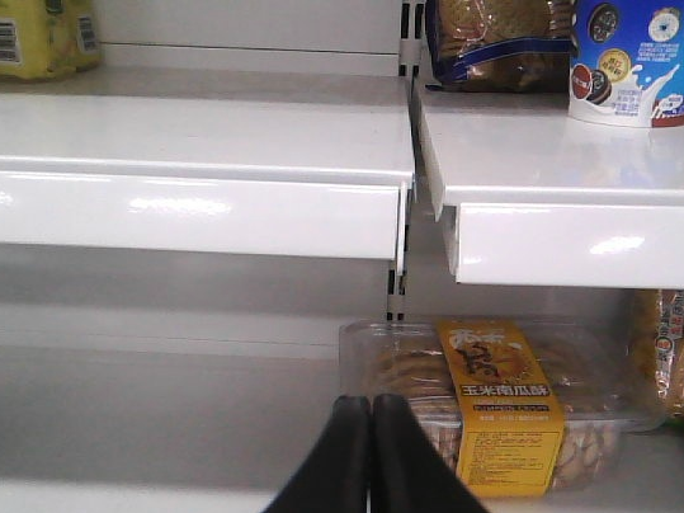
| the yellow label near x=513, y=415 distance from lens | 443 mm |
